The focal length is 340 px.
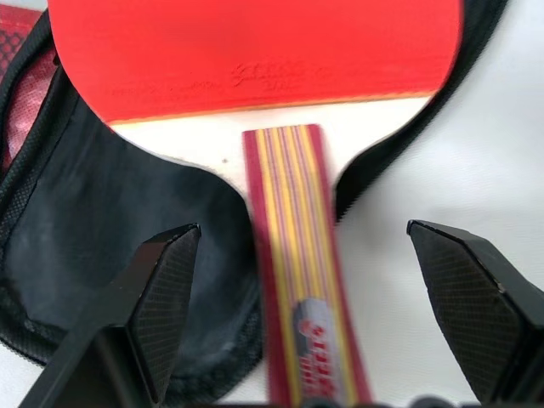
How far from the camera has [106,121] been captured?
0.109 metres

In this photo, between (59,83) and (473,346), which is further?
(59,83)

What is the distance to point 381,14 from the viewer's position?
115 mm

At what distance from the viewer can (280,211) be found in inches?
3.84

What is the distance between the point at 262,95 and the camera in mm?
116

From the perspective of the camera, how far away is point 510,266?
70mm

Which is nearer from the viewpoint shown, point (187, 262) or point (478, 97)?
point (187, 262)

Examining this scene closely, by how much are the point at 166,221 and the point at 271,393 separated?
0.249 feet

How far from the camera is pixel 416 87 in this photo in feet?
0.373

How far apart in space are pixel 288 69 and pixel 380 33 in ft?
0.110

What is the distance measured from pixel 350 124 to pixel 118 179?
0.307 feet

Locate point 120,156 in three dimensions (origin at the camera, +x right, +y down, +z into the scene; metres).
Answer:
(-0.062, -0.020, 0.138)

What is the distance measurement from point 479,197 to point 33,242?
0.574 ft

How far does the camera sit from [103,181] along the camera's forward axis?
0.136 metres

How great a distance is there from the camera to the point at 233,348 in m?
0.119

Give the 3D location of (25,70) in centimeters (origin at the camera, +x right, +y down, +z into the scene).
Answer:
(-10.6, -5.8, 14.3)

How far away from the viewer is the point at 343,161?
0.364 feet

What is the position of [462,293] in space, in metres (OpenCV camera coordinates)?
(0.045, 0.021, 0.077)

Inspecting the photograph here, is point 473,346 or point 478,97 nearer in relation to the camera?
point 473,346

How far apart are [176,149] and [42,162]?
0.218ft

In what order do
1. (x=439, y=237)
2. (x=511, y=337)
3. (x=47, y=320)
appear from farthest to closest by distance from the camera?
(x=47, y=320), (x=439, y=237), (x=511, y=337)

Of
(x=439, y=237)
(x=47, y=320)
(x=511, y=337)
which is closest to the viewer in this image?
(x=511, y=337)
